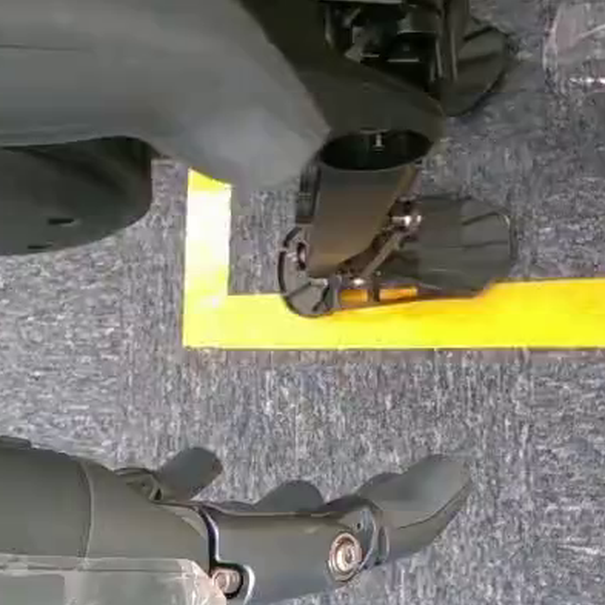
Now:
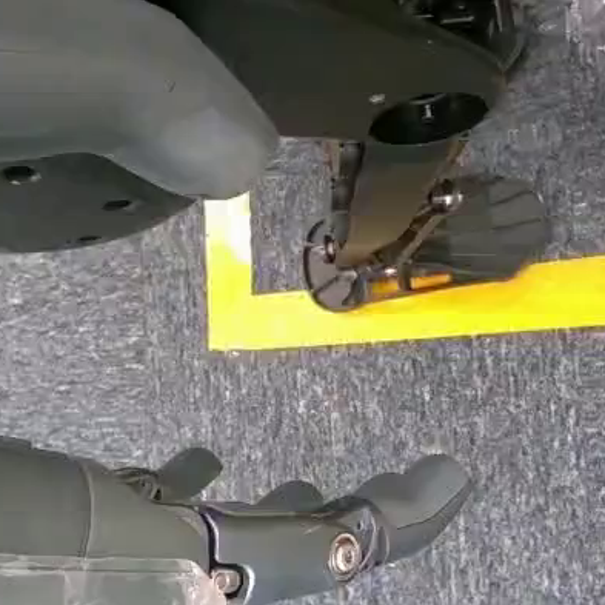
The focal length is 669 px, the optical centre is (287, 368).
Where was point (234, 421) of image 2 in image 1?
[203, 416]
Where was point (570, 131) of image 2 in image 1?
[540, 158]
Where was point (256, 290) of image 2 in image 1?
[231, 290]
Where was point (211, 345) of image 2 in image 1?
[185, 341]
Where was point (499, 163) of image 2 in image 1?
[471, 183]
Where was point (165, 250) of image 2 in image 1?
[146, 244]
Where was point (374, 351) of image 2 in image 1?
[341, 358]
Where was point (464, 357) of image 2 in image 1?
[426, 369]
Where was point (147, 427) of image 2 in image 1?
[118, 417]
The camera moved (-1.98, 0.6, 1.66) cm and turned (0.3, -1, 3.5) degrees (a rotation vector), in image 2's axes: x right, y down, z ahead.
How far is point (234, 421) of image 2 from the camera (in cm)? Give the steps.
In image 1: (203, 416)
Lens distortion: small
Without the rotation = (203, 416) rotated by (-0.3, 1, -3.5) degrees = (218, 424)
Disparity in x = 218 − 234 = -16 px
Pixels from centre = 218 − 287 = -69 px
Depth = (focal length × move right − pixels from centre × move ahead) / disparity = (669 × (-1.98) − (-69) × 1.66) / (-16) = (-1324.62 − (-114.54)) / (-16) = -1210.08 / (-16) = 75.6 cm
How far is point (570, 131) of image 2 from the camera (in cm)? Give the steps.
In image 1: (540, 158)
Lens distortion: small
Without the rotation = (540, 158) rotated by (-0.3, 1, -3.5) degrees = (540, 145)
Disparity in x = 540 − 570 = -30 px
Pixels from centre = 540 − 287 = 253 px
Depth = (focal length × move right − pixels from centre × move ahead) / disparity = (669 × (-1.98) − 253 × 1.66) / (-30) = (-1324.62 − 419.98) / (-30) = -1744.6 / (-30) = 58.2 cm
